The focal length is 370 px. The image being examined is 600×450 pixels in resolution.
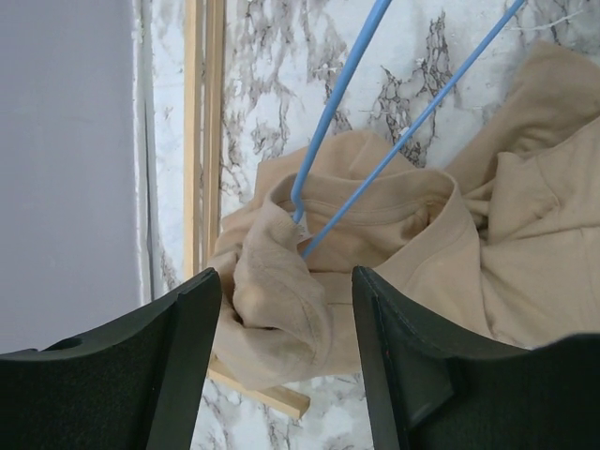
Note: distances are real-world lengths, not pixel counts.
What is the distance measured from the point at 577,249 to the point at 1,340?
20.13 inches

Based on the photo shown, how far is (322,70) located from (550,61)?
0.178 metres

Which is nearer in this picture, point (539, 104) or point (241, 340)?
point (241, 340)

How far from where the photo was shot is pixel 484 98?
10.89 inches

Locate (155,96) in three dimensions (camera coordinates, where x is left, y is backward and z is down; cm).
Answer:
(17.8, -43.9, -16.1)

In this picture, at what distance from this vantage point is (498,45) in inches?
10.52

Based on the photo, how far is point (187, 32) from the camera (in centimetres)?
34.5

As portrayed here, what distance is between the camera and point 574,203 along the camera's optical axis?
230 mm

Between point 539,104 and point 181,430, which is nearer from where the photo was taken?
point 181,430

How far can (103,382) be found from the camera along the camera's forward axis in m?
0.060

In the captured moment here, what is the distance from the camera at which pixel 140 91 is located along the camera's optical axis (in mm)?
456

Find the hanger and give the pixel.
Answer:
(340, 85)

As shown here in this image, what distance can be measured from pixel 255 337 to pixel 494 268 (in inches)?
6.62

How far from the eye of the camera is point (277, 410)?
0.423 metres

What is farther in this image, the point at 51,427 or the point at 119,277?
the point at 119,277

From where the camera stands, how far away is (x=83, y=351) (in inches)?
2.62

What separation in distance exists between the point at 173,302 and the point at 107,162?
0.416m

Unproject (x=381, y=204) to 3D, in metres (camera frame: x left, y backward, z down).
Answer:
(-0.050, -0.235, -0.016)
